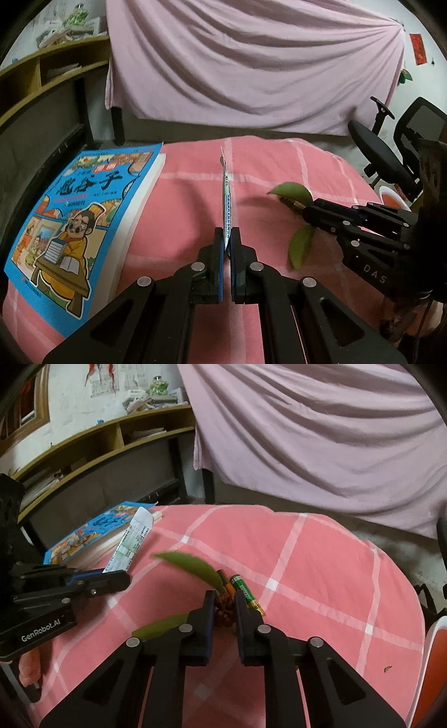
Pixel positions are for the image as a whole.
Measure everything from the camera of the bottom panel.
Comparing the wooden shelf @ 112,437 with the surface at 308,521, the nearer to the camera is the surface at 308,521.
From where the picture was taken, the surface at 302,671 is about 6.1 cm away.
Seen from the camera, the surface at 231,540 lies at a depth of 17.7 cm.
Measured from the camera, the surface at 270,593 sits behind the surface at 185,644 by 6.6 cm.
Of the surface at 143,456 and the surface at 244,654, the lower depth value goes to the surface at 244,654.
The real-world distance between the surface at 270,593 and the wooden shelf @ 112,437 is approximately 80.3 cm.
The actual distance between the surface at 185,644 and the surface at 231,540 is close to 12.2 cm.
